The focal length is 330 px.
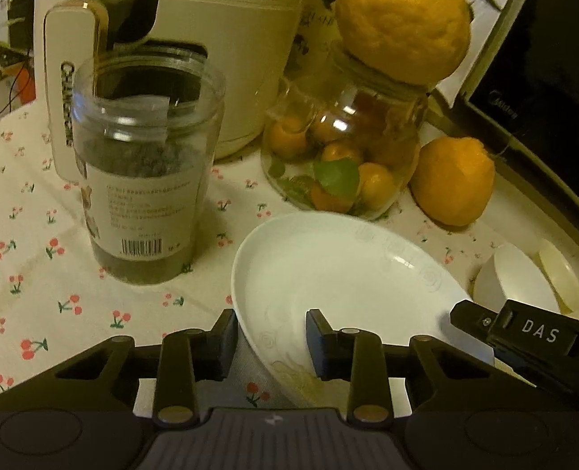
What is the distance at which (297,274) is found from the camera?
19.9 centimetres

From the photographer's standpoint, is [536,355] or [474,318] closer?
[536,355]

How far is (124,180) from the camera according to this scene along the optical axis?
0.400 ft

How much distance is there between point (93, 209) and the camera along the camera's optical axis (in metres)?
0.137

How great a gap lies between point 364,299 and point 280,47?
0.629ft

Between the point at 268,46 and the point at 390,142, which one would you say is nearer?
the point at 268,46

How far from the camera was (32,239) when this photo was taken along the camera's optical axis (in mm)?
167

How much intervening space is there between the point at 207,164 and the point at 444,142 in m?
0.262

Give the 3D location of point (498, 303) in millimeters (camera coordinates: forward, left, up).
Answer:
(222, -167, -53)

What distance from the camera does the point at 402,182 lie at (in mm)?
281

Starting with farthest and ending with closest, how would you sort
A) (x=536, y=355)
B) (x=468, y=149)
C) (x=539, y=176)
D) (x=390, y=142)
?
(x=539, y=176)
(x=468, y=149)
(x=390, y=142)
(x=536, y=355)

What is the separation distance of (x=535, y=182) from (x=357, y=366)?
424 millimetres

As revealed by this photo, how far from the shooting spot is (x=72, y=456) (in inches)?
1.51

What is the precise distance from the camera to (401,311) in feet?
0.679

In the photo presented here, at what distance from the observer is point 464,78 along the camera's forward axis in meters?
0.309

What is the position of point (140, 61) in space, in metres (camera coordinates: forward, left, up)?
(0.138, 0.074, 0.088)

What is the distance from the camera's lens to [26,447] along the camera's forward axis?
0.119 ft

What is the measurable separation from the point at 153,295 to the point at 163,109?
11.1cm

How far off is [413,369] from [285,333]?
3.75 inches

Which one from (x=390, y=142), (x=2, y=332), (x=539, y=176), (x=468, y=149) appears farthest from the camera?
(x=539, y=176)

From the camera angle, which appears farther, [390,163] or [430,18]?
[390,163]

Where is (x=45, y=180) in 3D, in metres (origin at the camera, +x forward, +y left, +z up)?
(0.198, 0.183, 0.042)

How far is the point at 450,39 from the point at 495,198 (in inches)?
11.40
